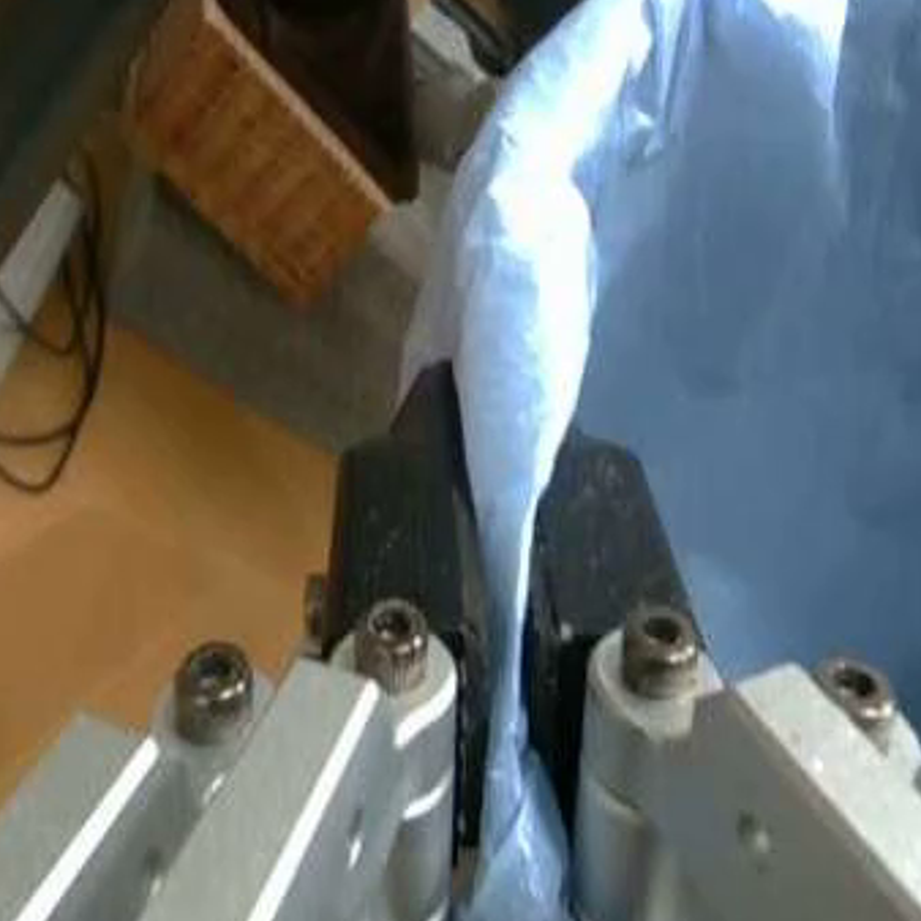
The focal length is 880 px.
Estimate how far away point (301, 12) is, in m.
1.350
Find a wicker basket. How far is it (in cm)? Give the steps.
Pixel: (224, 129)
Endpoints: (172, 183), (298, 97)
Apparent span = √((298 - 172)² + (183 - 97)²) = 153 px
Physical span ≈ 18.3 cm
Depth = focal length · physical span / apparent span = 880 · 18.3 / 153 = 105.3 cm
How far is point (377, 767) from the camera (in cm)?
8.2
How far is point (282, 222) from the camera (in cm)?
110.9
